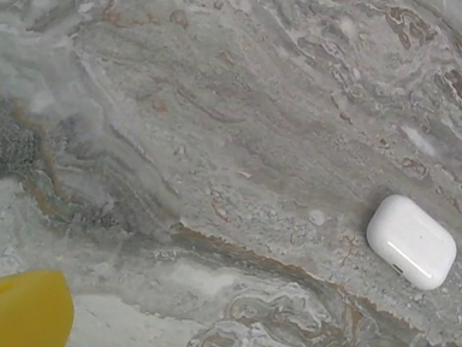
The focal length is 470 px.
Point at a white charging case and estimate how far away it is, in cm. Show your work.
Pixel: (406, 236)
Edges: (376, 211), (448, 273)
Size in pixels = sqrt((448 - 376)**2 + (273 - 211)**2) = 95 px
Physical size ~ 6.0 cm
Distance from the camera = focal length * physical size / size in pixels = 470 * 6.0 / 95 = 29.7 cm
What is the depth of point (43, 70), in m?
0.278
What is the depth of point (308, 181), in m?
0.312
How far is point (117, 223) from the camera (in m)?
0.253
